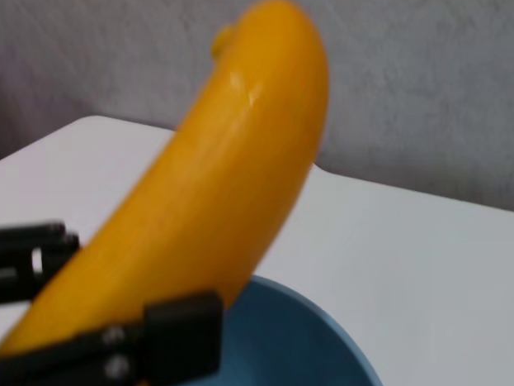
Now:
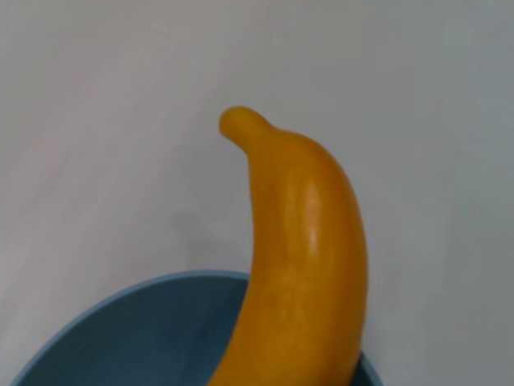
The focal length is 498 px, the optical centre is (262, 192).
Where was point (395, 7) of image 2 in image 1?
[487, 239]
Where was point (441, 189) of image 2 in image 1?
out of view
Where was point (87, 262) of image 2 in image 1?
out of view
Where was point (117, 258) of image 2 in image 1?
out of view
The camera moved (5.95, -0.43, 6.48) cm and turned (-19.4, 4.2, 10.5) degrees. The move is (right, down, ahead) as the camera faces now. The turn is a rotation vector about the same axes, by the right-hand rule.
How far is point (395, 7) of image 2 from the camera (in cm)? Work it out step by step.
Same point in image 1: (487, 239)
Lens distortion: small
With the camera's turn undone = (487, 239) rotated by (19.4, -4.2, -10.5) degrees = (441, 30)
Disparity in x = 441 - 395 = 46 px
Pixels from centre = 441 - 262 = 179 px
Depth = (focal length * move right - pixels from centre * move ahead) / disparity = (498 * 5.95 - 179 * 6.48) / 46 = (2963.1 - 1159.92) / 46 = 1803.18 / 46 = 39.2 cm
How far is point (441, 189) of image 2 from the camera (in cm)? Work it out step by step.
Same point in image 1: out of view, so can't triangulate
Estimated depth ≈ 28.8 cm
